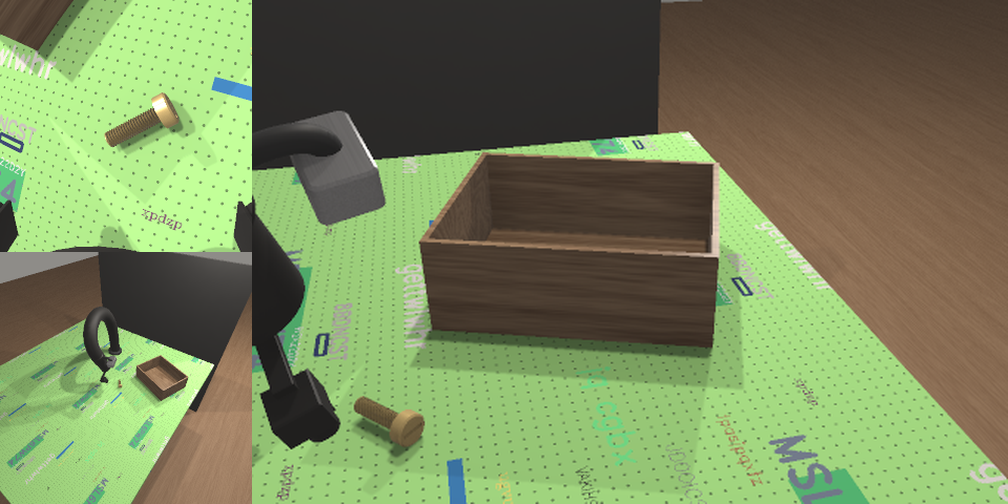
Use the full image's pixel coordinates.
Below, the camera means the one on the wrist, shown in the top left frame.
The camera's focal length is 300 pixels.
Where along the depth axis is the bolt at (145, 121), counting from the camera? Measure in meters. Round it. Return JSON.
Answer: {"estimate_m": 0.20}
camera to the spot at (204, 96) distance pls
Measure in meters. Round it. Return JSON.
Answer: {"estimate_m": 0.20}
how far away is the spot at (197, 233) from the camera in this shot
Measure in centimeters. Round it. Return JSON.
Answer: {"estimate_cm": 19}
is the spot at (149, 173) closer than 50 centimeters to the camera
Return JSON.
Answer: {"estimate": true}
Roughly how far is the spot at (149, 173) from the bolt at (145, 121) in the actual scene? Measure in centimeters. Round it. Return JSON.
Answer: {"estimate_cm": 4}
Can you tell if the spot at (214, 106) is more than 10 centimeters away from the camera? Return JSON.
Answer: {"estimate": true}
